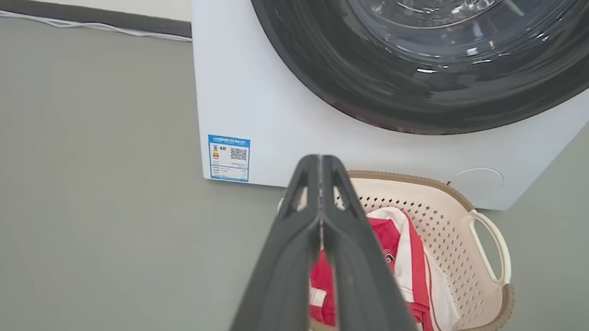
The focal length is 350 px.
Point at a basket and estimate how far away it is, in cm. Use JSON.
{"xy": [441, 211], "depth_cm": 57.4}
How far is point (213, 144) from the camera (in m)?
0.605
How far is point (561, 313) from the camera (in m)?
0.593
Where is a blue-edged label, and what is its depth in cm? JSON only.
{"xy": [229, 148], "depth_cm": 60.9}
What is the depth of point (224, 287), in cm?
52.3
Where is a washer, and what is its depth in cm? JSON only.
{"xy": [431, 8], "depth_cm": 45.2}
